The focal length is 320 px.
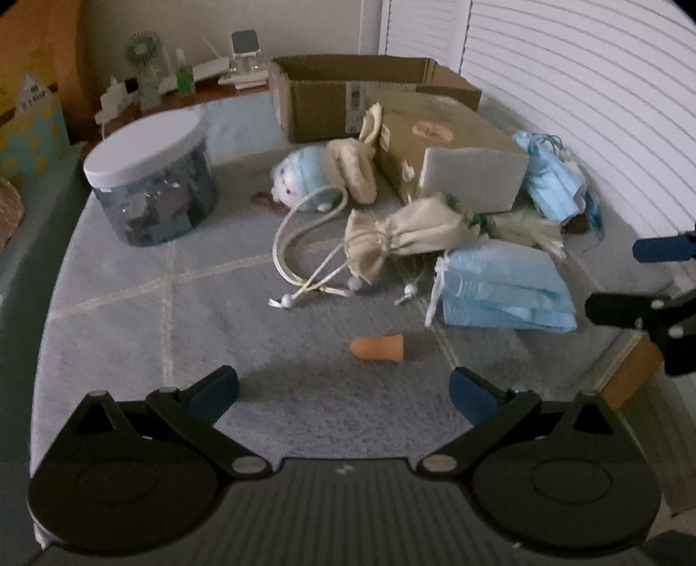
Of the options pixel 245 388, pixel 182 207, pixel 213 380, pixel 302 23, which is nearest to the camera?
pixel 213 380

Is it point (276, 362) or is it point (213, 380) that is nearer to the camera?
point (213, 380)

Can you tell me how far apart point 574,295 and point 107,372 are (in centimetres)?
30.9

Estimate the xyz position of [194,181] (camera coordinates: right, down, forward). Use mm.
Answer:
(-107, -80, 206)

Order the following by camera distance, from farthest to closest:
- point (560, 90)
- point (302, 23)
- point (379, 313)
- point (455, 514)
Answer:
point (302, 23) > point (560, 90) > point (379, 313) > point (455, 514)

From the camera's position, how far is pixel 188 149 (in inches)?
7.27

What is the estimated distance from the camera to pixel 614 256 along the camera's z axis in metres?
0.220

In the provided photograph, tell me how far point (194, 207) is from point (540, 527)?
25.3 centimetres

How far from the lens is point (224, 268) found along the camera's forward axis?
19.8 centimetres

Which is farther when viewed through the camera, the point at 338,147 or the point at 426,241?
the point at 338,147

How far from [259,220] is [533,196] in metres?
0.224

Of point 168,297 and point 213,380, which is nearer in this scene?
point 213,380

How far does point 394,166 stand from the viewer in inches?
9.26

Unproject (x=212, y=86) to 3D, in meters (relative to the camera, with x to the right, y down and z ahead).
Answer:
(-0.332, -0.521, 0.649)

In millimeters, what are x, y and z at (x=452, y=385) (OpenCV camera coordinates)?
(48, 41, 133)

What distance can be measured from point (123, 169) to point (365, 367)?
0.188m

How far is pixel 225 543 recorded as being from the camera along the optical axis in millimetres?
37

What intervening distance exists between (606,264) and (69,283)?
1.451 ft

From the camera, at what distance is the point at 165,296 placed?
182mm

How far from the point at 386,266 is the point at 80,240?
263 millimetres

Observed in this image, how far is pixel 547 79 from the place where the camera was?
31.7 centimetres

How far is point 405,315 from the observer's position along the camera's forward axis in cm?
17.9

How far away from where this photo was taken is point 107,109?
541 mm
